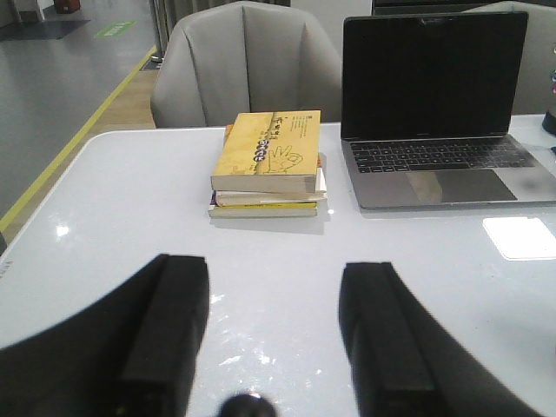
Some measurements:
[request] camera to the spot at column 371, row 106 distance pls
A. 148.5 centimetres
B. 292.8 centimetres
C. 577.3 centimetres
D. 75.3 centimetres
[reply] D
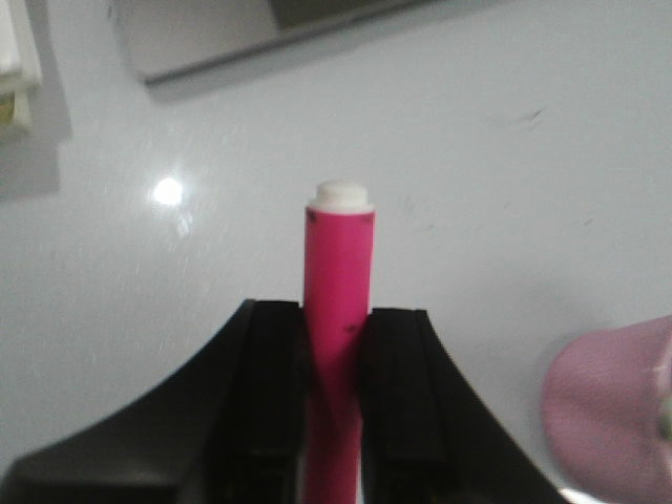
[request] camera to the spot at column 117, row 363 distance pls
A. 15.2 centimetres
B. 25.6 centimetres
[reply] B
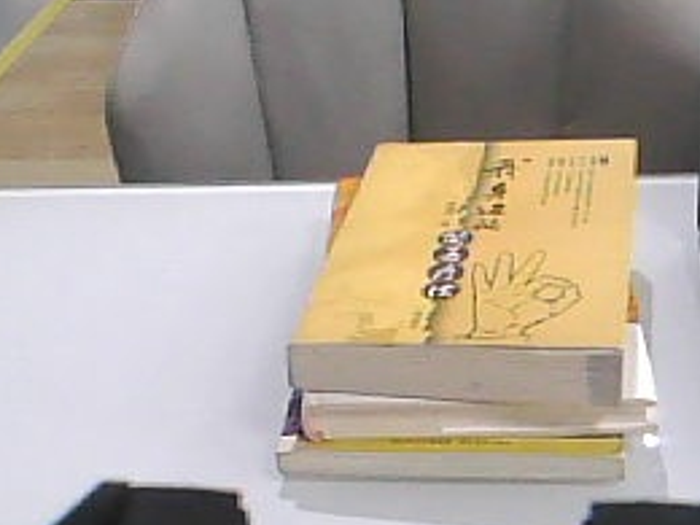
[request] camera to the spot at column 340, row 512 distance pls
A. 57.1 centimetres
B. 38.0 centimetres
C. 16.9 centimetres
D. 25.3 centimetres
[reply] A
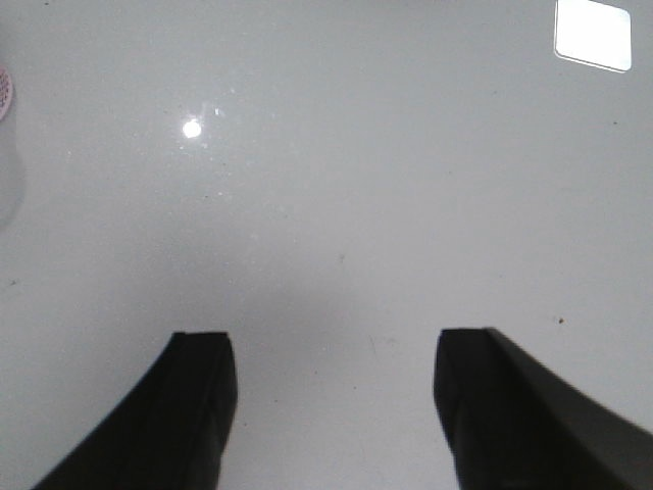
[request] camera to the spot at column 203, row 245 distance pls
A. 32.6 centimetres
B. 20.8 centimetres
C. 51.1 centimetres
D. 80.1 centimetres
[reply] A
